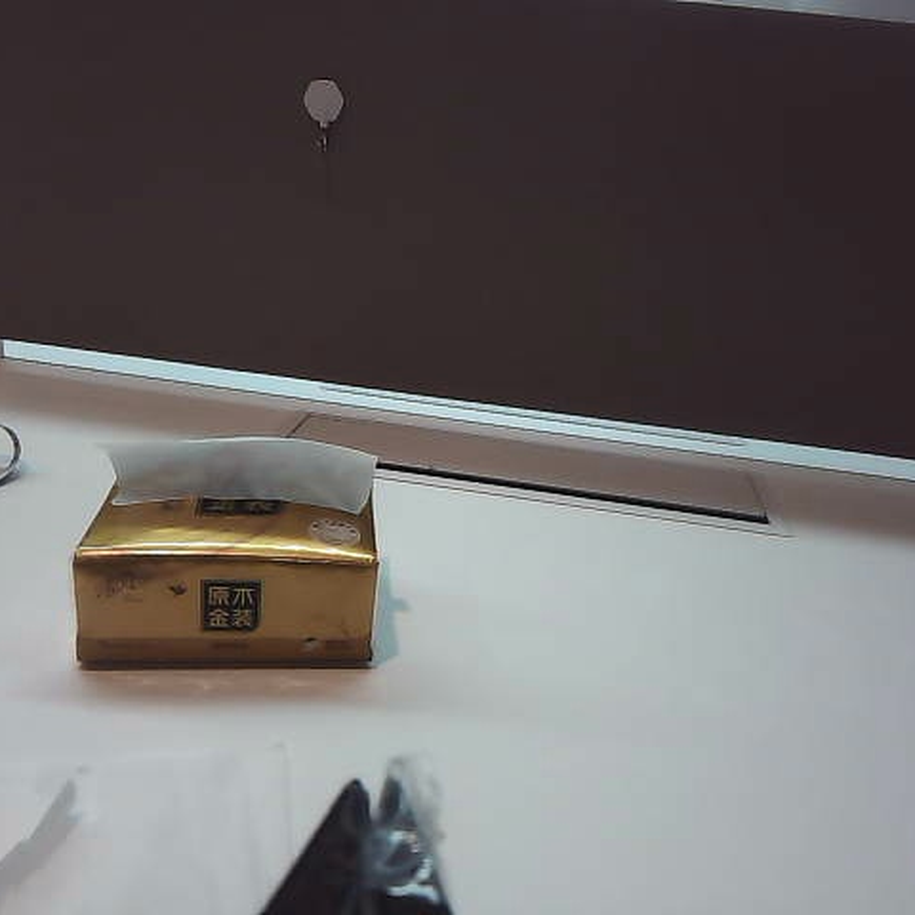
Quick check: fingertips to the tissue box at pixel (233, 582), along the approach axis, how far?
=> 9.6 in more.
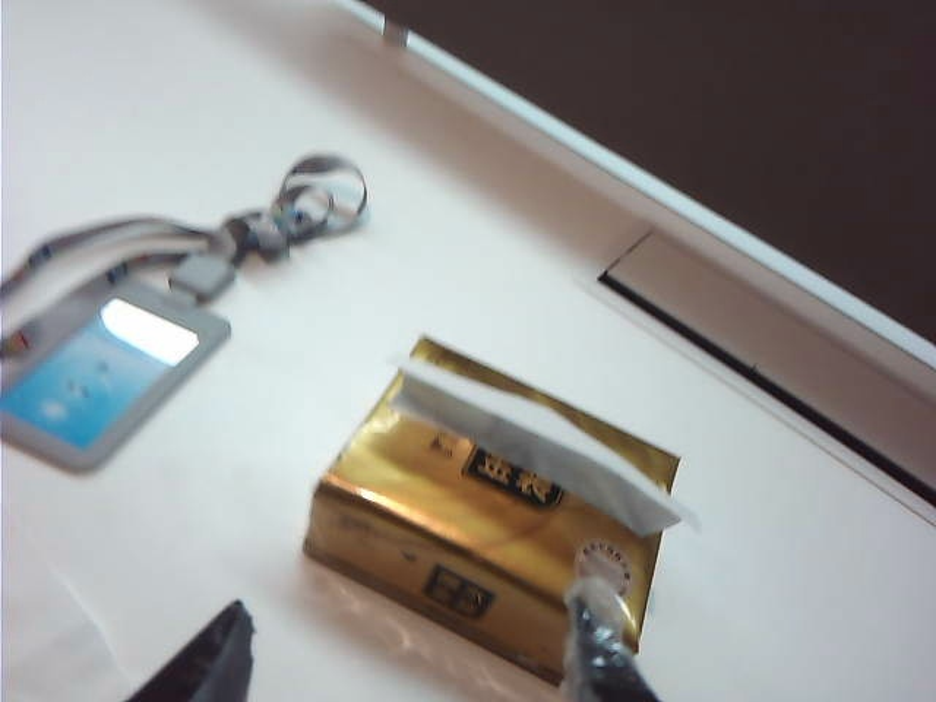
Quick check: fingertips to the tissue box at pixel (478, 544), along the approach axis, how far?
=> 4.4 in more.
